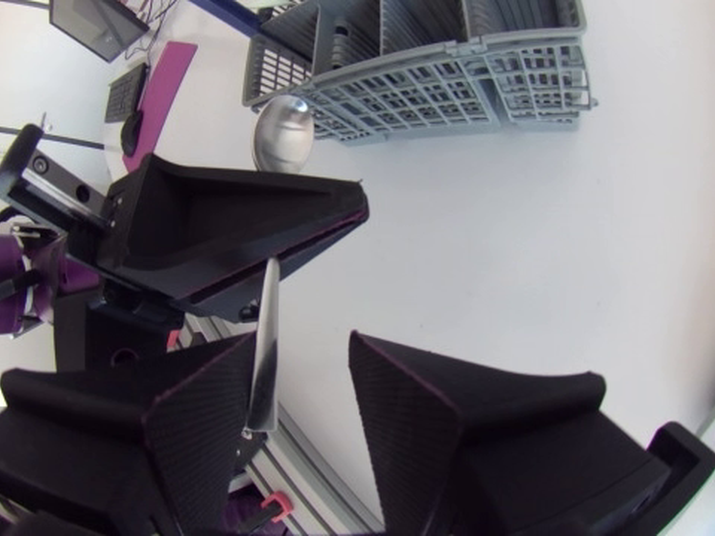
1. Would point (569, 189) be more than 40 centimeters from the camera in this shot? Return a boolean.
false
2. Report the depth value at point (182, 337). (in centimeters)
Approximately 39.6 centimeters.
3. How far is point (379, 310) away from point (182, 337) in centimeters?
My estimate is 27.7 centimeters.
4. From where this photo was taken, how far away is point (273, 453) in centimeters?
Roughly 29.6 centimeters from the viewpoint.
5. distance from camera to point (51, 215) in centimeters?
Close to 7.9 centimeters.
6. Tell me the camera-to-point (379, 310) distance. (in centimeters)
The depth is 28.2 centimeters.
